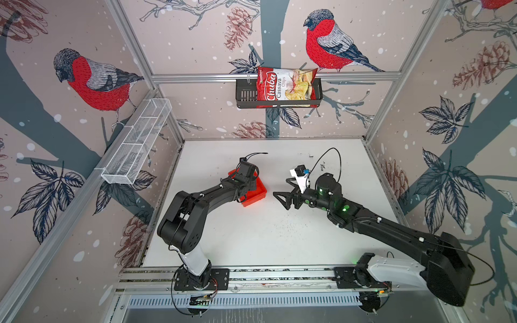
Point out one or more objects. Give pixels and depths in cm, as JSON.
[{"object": "white wire mesh shelf", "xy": [141, 133], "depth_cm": 82.7}]
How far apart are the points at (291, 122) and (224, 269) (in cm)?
84.6
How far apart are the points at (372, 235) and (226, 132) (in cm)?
96.2
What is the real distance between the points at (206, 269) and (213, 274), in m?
0.121
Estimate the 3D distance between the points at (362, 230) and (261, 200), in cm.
50.5
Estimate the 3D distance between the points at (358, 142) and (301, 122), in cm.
38.6
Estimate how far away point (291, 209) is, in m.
0.691
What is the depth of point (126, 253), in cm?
79.3
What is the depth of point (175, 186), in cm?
104.8
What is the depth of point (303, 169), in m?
0.651
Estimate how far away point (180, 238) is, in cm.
46.3
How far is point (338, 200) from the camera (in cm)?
60.7
